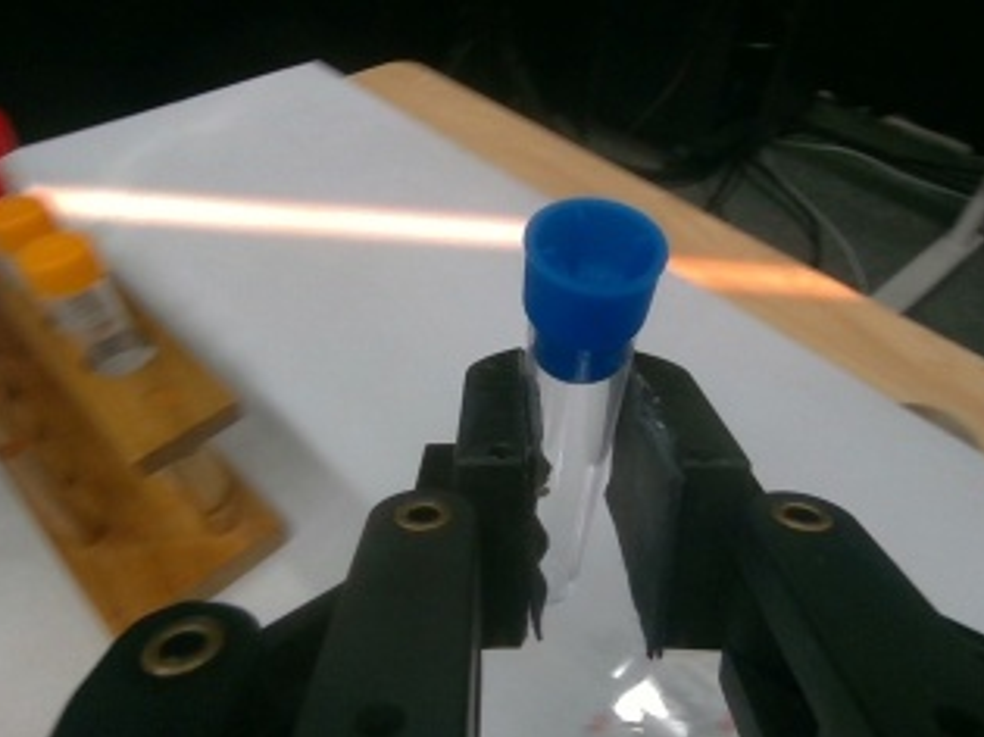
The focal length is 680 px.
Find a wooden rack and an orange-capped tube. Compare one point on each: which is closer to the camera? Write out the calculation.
Wooden rack: at (157, 526), depth ≈ 25.9 cm
Orange-capped tube: at (60, 270), depth ≈ 19.3 cm
Compare the depths: 19.3 < 25.9
Closer: orange-capped tube
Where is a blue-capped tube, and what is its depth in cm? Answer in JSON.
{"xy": [595, 245], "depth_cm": 6.7}
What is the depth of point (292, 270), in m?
0.393
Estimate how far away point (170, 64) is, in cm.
119.7
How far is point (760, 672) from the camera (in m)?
0.071
